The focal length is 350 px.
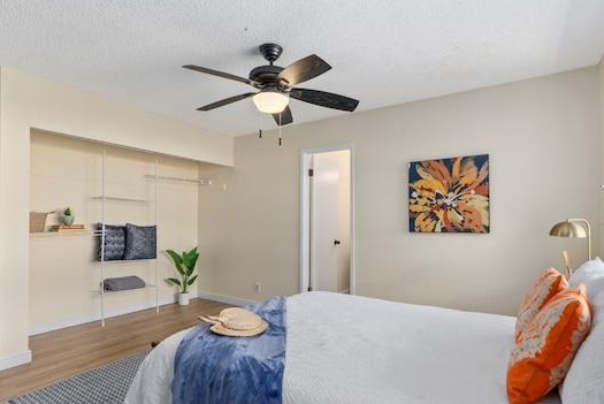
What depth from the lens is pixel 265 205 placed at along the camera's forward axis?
4815 mm

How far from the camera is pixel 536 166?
3122 mm

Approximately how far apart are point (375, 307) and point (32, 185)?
3771mm

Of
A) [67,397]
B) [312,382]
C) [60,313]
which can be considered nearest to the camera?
[312,382]

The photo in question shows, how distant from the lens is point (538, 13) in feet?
7.29

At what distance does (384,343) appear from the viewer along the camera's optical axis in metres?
1.70

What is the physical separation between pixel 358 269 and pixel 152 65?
2.88 meters

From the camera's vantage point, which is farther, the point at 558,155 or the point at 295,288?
the point at 295,288

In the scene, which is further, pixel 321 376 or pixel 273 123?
pixel 273 123

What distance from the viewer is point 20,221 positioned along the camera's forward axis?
2951 millimetres

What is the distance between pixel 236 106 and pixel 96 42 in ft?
5.09

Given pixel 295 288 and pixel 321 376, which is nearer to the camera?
pixel 321 376

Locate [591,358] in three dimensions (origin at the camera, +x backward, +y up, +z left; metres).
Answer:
(-1.00, -0.45, -0.83)

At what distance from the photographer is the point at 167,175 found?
5.09m

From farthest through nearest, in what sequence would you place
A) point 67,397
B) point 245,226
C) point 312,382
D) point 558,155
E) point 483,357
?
point 245,226 > point 558,155 > point 67,397 > point 483,357 > point 312,382

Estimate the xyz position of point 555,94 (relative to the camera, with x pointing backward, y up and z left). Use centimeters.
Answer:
(-308, 91, -215)

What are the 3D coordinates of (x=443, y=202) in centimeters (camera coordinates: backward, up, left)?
(-348, -1, -139)

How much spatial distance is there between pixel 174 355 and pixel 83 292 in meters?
3.23

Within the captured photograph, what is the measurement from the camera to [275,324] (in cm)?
195

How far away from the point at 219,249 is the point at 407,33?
12.8 ft

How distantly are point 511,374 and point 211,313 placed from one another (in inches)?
155

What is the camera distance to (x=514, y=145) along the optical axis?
3.21 metres

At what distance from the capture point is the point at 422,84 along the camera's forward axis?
10.9 ft
